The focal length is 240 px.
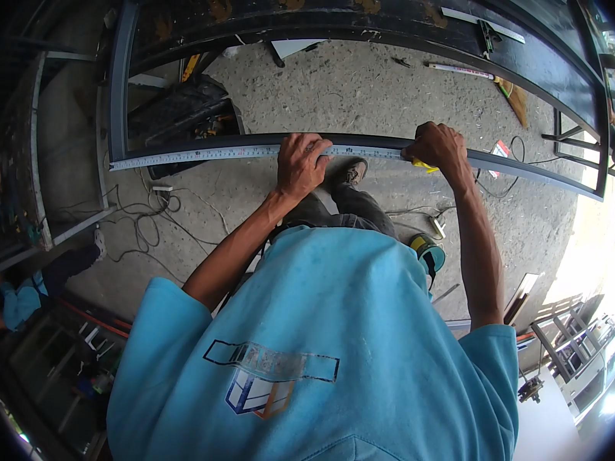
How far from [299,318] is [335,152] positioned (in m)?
0.304

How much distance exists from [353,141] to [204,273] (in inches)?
13.10

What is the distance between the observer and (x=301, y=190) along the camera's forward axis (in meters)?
0.404

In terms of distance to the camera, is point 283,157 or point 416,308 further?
point 283,157

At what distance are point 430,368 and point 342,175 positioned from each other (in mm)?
1049

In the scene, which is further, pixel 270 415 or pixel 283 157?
pixel 283 157

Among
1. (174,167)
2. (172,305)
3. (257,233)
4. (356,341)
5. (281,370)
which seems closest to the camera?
(281,370)

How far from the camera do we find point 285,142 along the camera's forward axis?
15.28 inches

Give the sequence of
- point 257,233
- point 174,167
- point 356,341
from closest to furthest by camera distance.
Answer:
point 356,341
point 257,233
point 174,167

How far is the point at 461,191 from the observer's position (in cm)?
28.3

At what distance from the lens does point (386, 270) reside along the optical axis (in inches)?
12.05

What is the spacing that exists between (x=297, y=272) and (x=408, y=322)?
0.146 metres

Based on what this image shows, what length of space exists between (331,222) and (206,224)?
43.84 inches

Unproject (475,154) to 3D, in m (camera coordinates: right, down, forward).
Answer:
(0.997, -0.447, 1.083)

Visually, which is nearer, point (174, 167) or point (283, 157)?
point (283, 157)

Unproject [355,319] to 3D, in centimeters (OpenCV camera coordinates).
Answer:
(4.8, 8.9, 22.0)

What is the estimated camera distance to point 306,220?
1.616ft

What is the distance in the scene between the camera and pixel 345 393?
153 millimetres

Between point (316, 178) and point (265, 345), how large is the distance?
0.954ft

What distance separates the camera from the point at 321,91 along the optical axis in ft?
3.467

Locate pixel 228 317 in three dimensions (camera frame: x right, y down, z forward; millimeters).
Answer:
(-84, 92, 229)

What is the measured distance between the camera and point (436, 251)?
1094mm

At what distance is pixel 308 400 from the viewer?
144 millimetres
